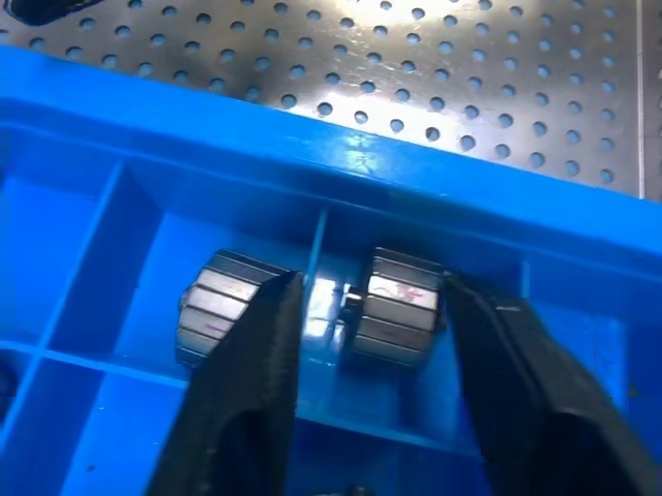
Work out how far the metal roller @ <397, 306> is from the camera's viewpoint.
=> 10.5 cm
how far is the metal roller @ <397, 306> from the surface at <239, 47> in real life
=> 12.5 cm
Depth reading at the surface at <122, 253>?
=> 11.5 cm
In this picture, how far from the camera is the surface at <516, 132>?
=> 16.2 cm
Which one is farther, camera-wise: the surface at <21, 248> or the surface at <239, 47>?
=> The surface at <239, 47>
Estimate how far the surface at <588, 304> lies from the surface at <516, 132> in the physical scene.
=> 7.4 cm
